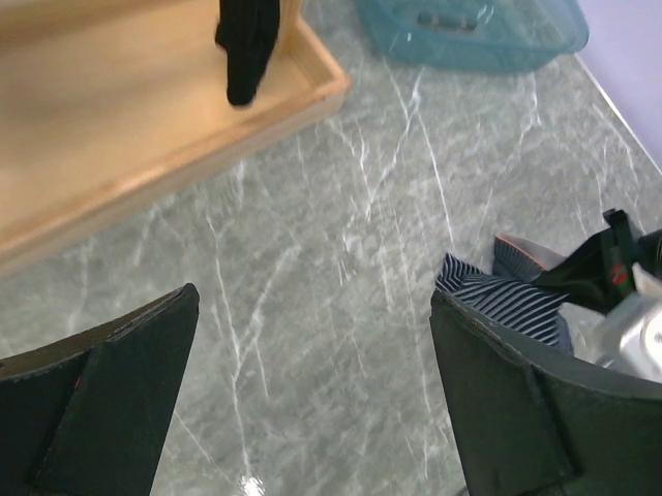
3D dist the surface at (446,29) to the surface at (429,293) ... 42.5cm
camera-to-surface at (429,293) distance ... 48.2cm
estimated depth of the surface at (316,72) ... 49.4cm
the surface at (611,258) ↔ the surface at (546,363) distance ... 28.1cm
farther of the surface at (82,57) and the surface at (546,363) ... the surface at (82,57)
the surface at (397,445) camera depth ... 41.7cm
